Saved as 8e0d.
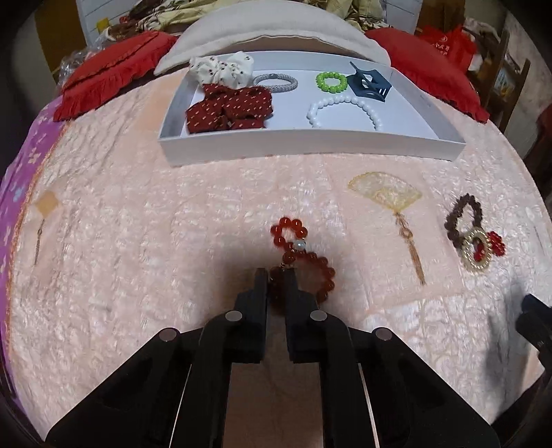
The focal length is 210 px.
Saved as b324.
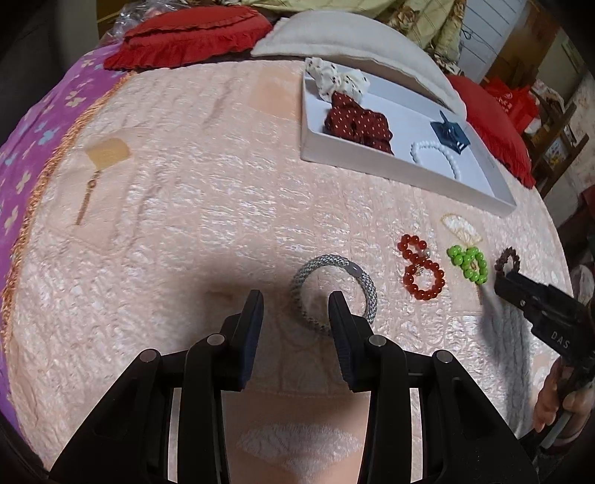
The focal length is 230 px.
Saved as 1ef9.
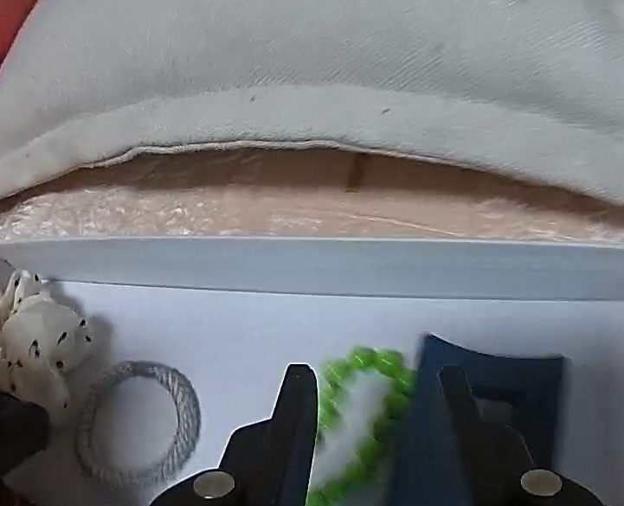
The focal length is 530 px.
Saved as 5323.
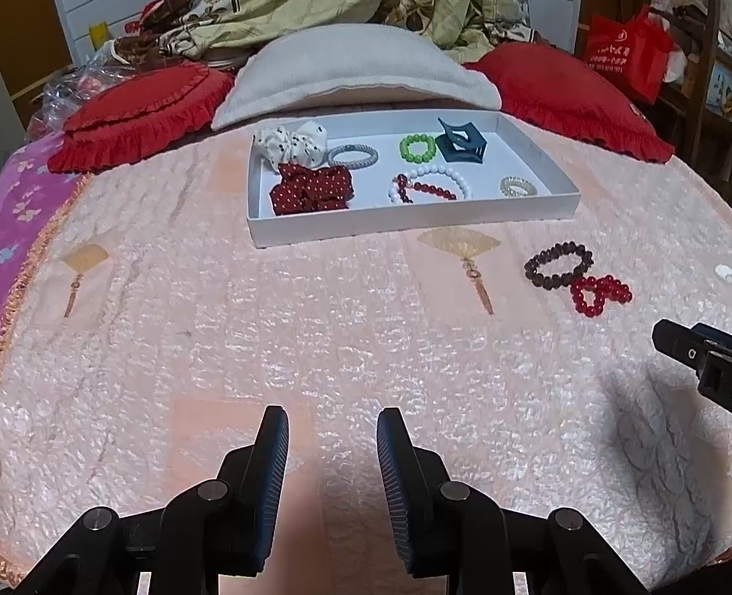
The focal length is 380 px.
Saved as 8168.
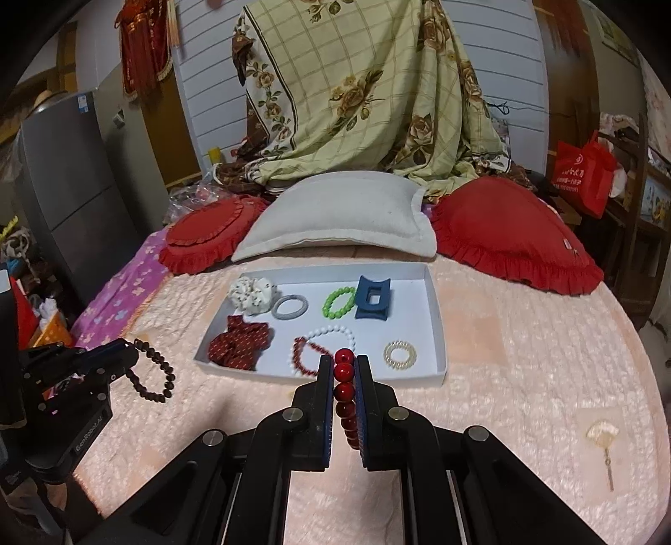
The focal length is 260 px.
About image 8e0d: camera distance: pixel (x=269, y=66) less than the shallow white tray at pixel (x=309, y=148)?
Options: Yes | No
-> No
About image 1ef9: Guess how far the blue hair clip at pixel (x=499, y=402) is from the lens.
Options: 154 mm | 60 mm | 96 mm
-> 154 mm
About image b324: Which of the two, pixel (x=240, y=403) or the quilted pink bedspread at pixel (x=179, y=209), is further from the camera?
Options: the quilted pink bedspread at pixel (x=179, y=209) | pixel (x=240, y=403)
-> the quilted pink bedspread at pixel (x=179, y=209)
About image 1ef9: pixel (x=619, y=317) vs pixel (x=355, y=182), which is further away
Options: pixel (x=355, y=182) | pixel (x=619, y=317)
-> pixel (x=355, y=182)
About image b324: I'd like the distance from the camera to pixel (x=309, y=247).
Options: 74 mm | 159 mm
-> 159 mm
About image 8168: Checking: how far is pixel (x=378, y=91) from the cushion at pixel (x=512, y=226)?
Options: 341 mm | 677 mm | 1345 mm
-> 677 mm
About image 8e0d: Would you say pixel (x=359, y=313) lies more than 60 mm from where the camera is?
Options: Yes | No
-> Yes
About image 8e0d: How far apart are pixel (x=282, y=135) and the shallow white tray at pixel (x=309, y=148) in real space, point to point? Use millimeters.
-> 29 mm
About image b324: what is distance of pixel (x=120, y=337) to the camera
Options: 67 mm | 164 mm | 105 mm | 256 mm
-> 105 mm
